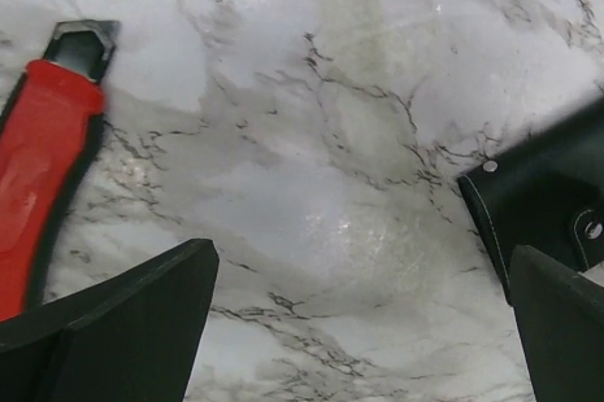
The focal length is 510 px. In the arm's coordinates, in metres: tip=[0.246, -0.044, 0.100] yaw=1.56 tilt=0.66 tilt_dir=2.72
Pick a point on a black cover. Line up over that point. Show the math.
Black cover: pixel (535, 201)
Where the gripper would land: (306, 185)
Gap right in the image: about 0.106 m
Gap up in the image: about -0.011 m
Image right, in the arm's axes = (cos(yaw), sin(yaw)) = (cos(1.56), sin(1.56)) = (0.011, 1.000)
Image up, in the arm's axes = (-sin(yaw), cos(yaw)) = (-1.000, 0.011)
Move = gap right * image right + gap up * image up = 0.106 * (0.011, 1.000) + (-0.011) * (-1.000, 0.011) = (0.012, 0.106) m
Target = tip + move = (0.246, -0.044) + (0.012, 0.106) = (0.258, 0.062) m
Distance to move = sqrt(0.012^2 + 0.106^2) = 0.107 m
Lined up before the move (within 0.02 m)? 0.107 >= 0.02, so no
